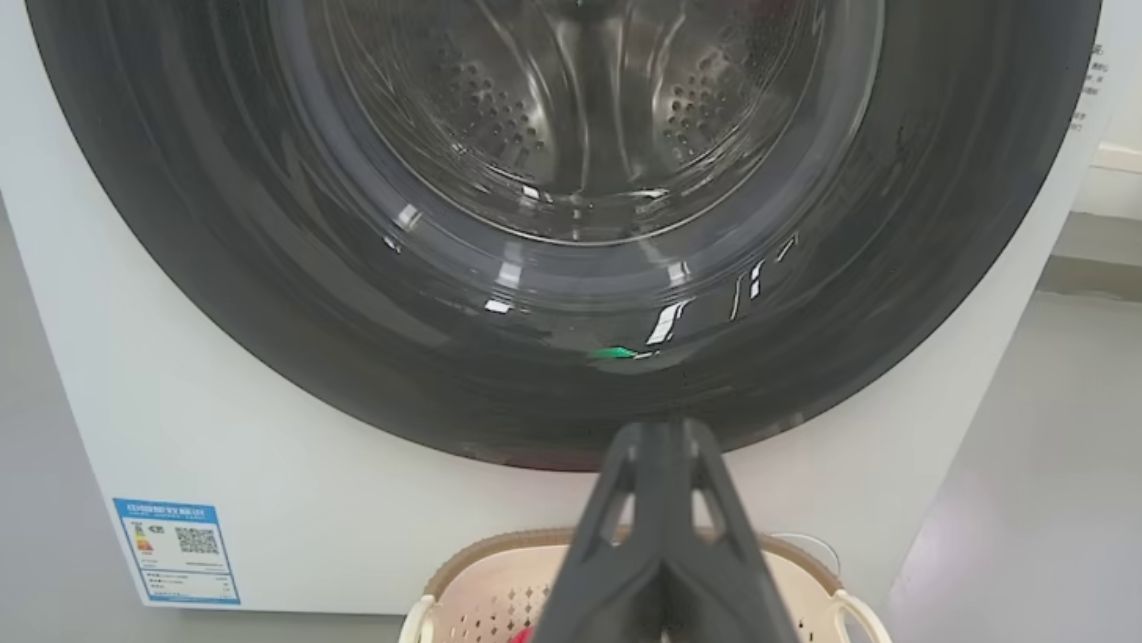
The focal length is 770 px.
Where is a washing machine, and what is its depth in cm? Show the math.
Location: (478, 203)
Endpoints: (0, 191), (1075, 191)
Size in the image = 1075 − 0 = 1075 px
Physical size ≈ 58.1 cm
Depth = focal length × physical size ÷ size in the image = 770 × 58.1 ÷ 1075 = 41.6 cm
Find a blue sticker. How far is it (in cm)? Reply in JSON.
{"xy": [178, 544], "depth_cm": 52.7}
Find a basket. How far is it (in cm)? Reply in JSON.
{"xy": [492, 584], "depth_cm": 51.7}
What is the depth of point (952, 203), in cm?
39.6
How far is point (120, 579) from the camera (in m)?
0.601
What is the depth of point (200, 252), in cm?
38.1
